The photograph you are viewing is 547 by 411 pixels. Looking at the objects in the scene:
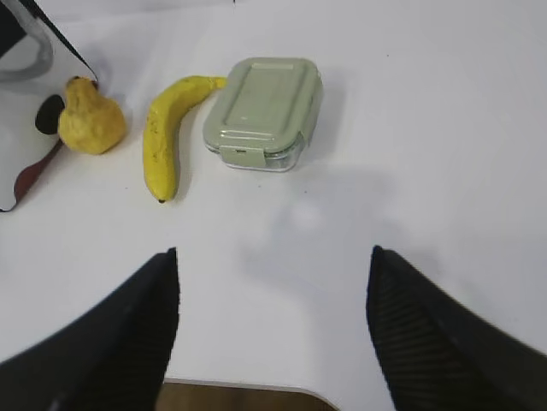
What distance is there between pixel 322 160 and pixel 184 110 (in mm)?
192

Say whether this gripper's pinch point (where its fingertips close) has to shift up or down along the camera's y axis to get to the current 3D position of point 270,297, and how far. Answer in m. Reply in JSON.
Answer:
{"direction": "down", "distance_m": 0.068}

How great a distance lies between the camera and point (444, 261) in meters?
0.359

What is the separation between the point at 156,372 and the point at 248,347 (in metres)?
0.258

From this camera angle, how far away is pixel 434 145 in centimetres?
43.5

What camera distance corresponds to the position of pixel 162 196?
16.88 inches

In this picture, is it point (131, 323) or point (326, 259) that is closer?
point (131, 323)

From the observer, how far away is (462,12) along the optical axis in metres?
0.560

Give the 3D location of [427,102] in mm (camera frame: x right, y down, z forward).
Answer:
(171, -98, 474)

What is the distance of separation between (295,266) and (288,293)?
0.026 meters

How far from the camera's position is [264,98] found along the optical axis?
0.437 meters

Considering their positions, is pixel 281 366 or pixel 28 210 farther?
pixel 28 210

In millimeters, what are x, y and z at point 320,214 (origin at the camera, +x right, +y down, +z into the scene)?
(44, 24, 408)

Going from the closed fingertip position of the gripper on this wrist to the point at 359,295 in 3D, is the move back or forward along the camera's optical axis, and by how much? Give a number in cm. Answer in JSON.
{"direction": "forward", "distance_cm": 23.3}

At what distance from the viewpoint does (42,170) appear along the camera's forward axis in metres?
0.511

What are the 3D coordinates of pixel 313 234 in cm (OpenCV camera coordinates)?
(3.6, 4.2, 39.6)

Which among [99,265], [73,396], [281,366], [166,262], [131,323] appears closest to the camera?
[73,396]

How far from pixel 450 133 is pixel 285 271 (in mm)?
228

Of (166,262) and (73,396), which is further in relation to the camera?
(166,262)

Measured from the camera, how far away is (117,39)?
0.673 metres

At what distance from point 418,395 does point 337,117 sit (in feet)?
1.375

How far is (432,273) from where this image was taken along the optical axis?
35.5 centimetres

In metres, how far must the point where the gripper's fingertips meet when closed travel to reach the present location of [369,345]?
0.242

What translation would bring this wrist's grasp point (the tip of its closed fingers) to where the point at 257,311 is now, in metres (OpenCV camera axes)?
(-0.014, 0.079, 0.240)

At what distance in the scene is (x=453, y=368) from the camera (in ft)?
0.230

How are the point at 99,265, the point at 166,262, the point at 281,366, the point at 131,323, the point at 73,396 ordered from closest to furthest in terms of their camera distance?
the point at 73,396
the point at 131,323
the point at 166,262
the point at 281,366
the point at 99,265

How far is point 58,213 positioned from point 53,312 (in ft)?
0.391
